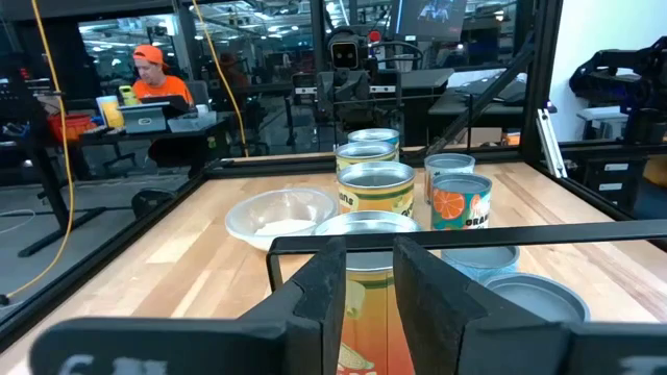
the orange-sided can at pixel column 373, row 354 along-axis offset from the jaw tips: 4.6 cm
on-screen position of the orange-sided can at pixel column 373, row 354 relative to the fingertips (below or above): Below
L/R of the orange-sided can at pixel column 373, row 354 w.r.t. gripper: Right
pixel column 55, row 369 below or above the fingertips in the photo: Below
